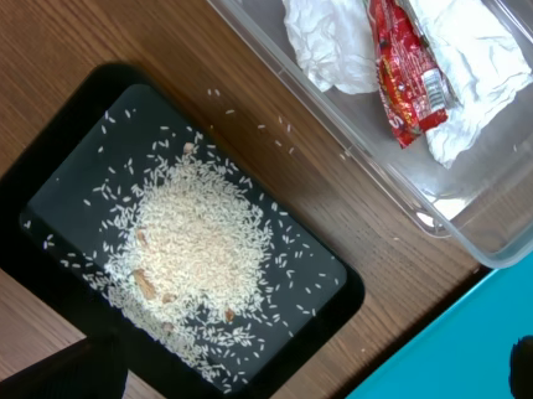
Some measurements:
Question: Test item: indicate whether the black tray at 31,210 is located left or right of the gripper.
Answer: Left

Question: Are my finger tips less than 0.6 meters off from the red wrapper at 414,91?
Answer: Yes

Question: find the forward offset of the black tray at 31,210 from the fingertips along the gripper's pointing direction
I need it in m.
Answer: 0.234 meters

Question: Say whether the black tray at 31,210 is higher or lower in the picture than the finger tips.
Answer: Higher

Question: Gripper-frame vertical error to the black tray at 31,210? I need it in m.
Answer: Down: 0.078 meters

